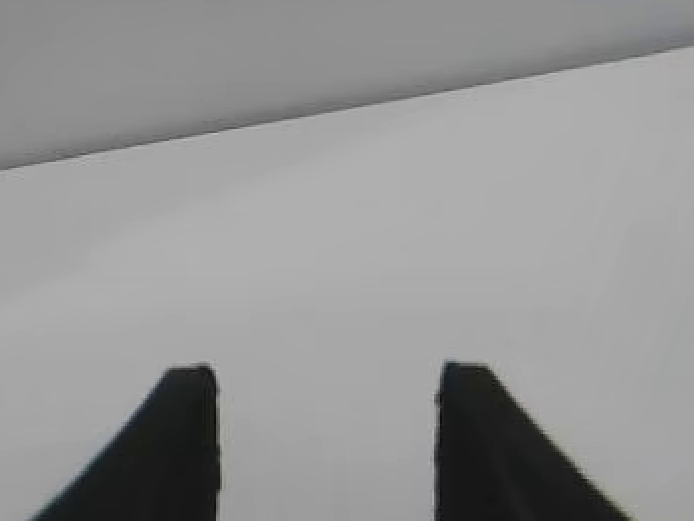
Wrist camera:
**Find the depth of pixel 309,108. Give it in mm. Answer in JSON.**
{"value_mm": 544}

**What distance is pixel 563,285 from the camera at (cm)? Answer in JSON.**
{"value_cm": 43.1}

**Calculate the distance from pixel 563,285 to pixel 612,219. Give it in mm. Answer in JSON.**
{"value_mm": 41}

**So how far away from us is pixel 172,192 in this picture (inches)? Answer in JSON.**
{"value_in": 19.4}

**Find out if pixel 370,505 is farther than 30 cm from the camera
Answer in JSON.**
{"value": true}

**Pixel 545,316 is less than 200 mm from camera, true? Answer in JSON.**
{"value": false}

